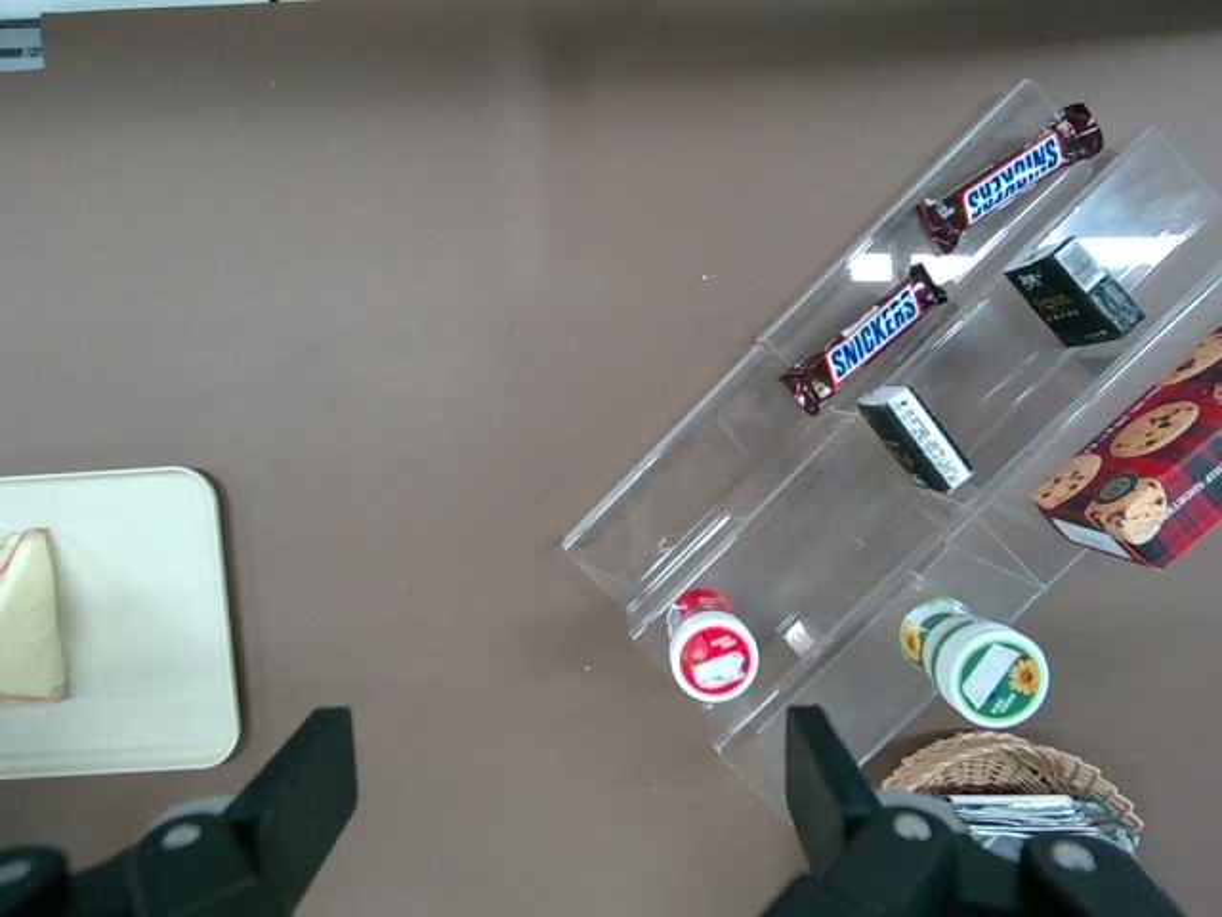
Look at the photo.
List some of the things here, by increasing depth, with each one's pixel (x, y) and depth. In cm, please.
- white cup green label: [999, 681]; 38.0 cm
- white cup red lid: [713, 656]; 41.5 cm
- chocolate bar: [898, 417]; 45.3 cm
- small black box: [1064, 287]; 47.1 cm
- chocolate bar: [816, 379]; 53.4 cm
- clear plastic organizer: [820, 543]; 62.0 cm

